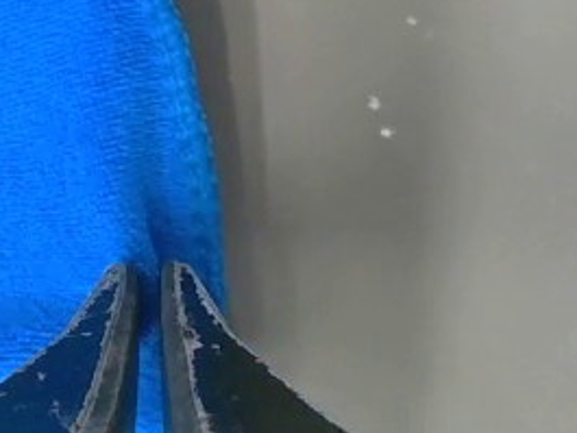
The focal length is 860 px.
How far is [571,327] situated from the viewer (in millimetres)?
148

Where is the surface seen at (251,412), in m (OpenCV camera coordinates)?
(-0.004, 0.019, 0.086)

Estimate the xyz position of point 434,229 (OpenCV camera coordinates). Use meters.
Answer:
(0.024, 0.002, 0.150)

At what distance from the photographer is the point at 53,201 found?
6.07 inches

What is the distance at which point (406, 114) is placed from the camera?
14.8 centimetres

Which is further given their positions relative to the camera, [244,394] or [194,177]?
[194,177]

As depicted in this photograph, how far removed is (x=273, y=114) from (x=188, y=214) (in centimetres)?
2.4

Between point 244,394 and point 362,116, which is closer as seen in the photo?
point 244,394

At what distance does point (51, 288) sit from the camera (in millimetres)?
157

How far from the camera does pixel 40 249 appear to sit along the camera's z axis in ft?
0.514

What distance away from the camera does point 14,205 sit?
6.15 inches

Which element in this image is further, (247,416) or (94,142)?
(94,142)

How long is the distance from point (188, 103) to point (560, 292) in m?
0.069

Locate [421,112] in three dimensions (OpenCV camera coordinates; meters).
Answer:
(0.022, -0.018, 0.147)

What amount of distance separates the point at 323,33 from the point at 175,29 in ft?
0.084

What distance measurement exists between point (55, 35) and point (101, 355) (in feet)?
0.239

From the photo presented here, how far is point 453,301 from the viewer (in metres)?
0.152

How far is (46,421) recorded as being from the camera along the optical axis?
0.080 meters

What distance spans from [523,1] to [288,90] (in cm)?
4.1

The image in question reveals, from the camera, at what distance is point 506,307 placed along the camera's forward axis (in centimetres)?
15.0
